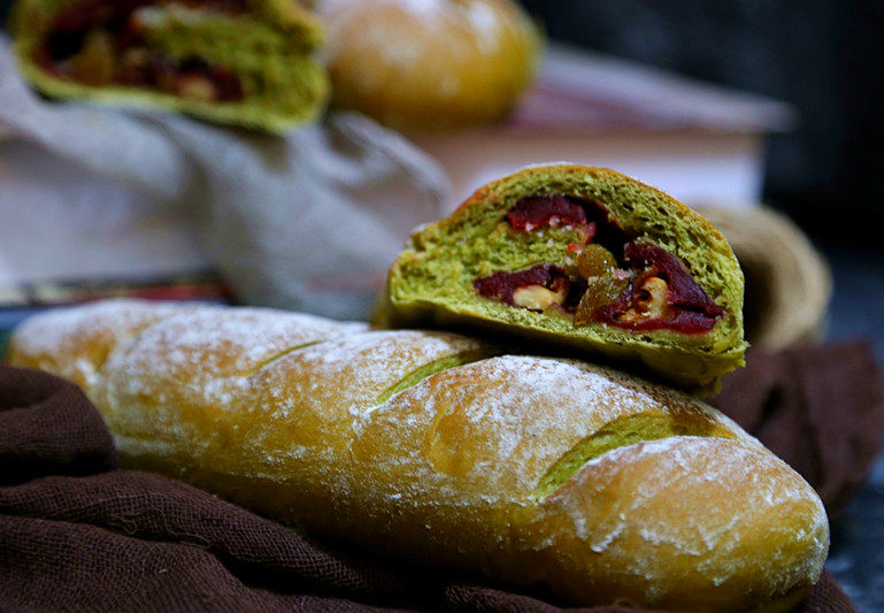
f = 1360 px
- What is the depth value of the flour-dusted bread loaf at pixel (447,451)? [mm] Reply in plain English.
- The flour-dusted bread loaf at pixel (447,451) lies at roughly 323 mm from the camera.
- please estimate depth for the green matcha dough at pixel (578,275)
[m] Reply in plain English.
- The camera sees the green matcha dough at pixel (578,275) at a depth of 0.341 m.
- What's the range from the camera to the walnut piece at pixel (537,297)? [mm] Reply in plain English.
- Relative to the camera, the walnut piece at pixel (537,297) sits at a depth of 344 mm.
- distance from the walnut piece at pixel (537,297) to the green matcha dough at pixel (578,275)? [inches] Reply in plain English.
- The estimated distance from the green matcha dough at pixel (578,275) to the walnut piece at pixel (537,297) is 0.5 in.
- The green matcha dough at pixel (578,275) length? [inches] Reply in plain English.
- In real life, the green matcha dough at pixel (578,275) is about 3.3 in long.
